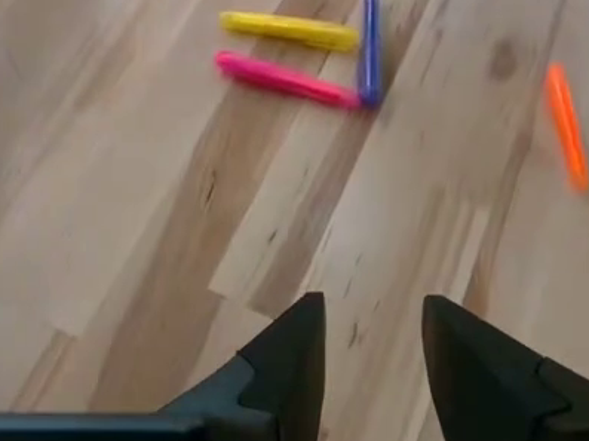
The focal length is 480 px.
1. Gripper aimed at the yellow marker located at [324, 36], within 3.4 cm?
no
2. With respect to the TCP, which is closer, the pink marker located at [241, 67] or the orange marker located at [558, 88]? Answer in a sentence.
Out of the pink marker located at [241, 67] and the orange marker located at [558, 88], the TCP is closer to the pink marker.
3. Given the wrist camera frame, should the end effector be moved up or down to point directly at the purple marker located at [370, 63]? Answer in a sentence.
To aim directly at the purple marker located at [370, 63], the end effector must shift, in its own camera frame, up.
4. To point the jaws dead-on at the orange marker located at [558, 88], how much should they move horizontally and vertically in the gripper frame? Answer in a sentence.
The alignment correction needed for the orange marker located at [558, 88] in the gripper's frame is 13.7 cm to the right and 3.9 cm up.
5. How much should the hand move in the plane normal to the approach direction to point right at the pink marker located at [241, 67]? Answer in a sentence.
In the gripper frame, pointing the fingers straight at the pink marker located at [241, 67] calls for a shift of 6.9 cm to the left and 5.2 cm up.
